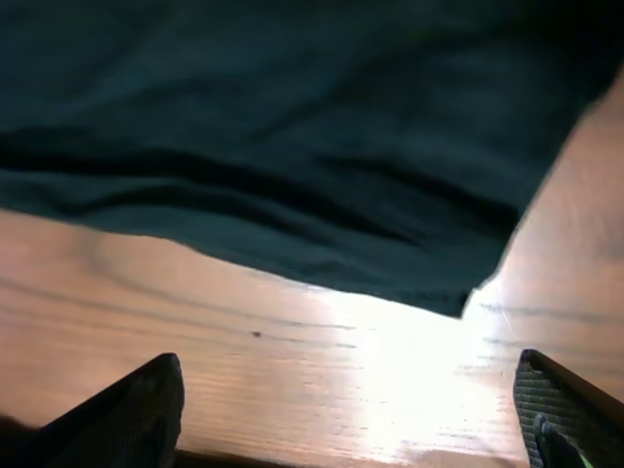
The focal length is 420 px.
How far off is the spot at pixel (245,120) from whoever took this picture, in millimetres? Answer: roughly 153 millimetres
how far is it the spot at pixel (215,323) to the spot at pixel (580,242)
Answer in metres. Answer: roughly 0.167 metres
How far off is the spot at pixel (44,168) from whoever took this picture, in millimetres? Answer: roughly 190 millimetres
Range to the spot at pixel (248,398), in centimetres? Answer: roughly 24.2 centimetres
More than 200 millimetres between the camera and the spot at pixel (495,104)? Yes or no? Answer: no
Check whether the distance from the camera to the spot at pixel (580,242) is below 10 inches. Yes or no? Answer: yes
